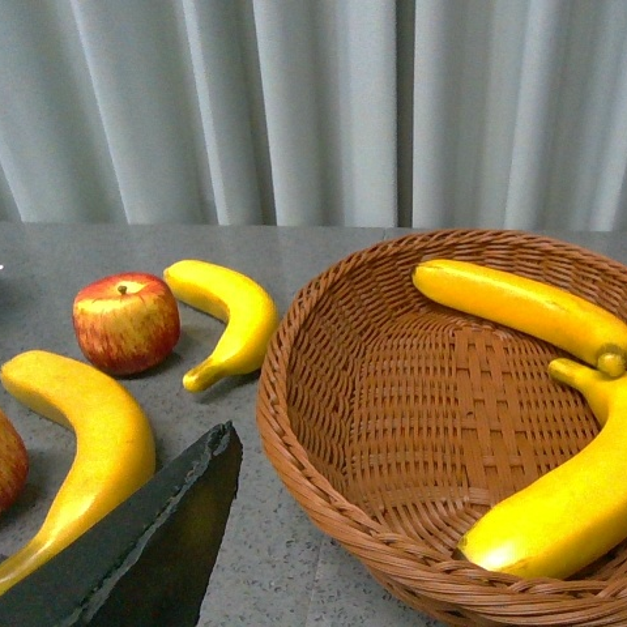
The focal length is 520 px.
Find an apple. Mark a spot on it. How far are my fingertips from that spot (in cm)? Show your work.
Where the fingertips would meet: at (433, 436), depth ≈ 10.0 cm
Apple: at (126, 314), depth ≈ 35.3 cm
Forward = object depth - fingertip depth = 35.3 - 10.0 = 25.3 cm
Right of the fingertips ≈ -19.0 cm
Down from the fingertips ≈ -2.6 cm
Straight-line distance = √(forward² + right² + down²) = √(25.3² + (-19.0)² + (-2.6)²) = 31.7 cm
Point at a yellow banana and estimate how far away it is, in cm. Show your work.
Position in the image: (529, 306)
Opposite edges: (517, 330), (537, 282)
Size in the image = √((537 - 517)² + (330 - 282)²) = 52 px
Real size ≈ 3.9 cm
Distance from the camera = focal length × real size / size in the image = 520 × 3.9 / 52 = 39.0 cm
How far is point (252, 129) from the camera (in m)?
0.625
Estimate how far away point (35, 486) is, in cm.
29.2
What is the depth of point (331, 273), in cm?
37.9
